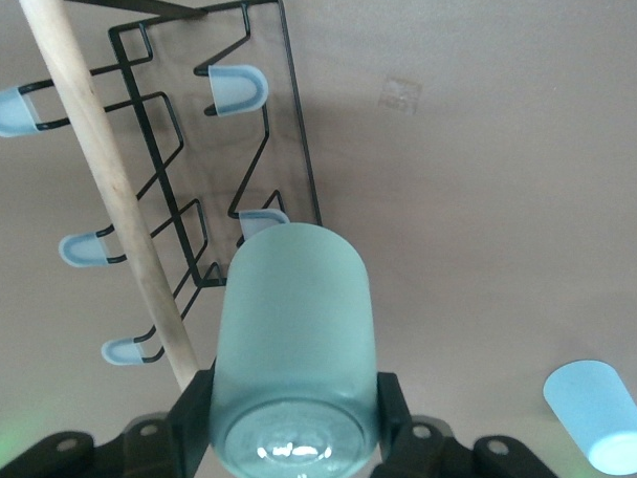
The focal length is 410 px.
Estimate, in the real 3D scene, the distance from the pale green plastic cup at x=293, y=357 to the spot at x=68, y=308. Use millimeters. Answer: About 398 mm.
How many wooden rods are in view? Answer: There is one wooden rod.
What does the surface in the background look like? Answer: Plain, beige-grey
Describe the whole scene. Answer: A pale green cup sits between the black gripper's fingers in the foreground, with a light blue cup off to the right. Behind it on the left is a black wire rack with light blue tips, and a pale wooden rod crosses in front of the rack. Everything is set against a plain beige-grey surface.
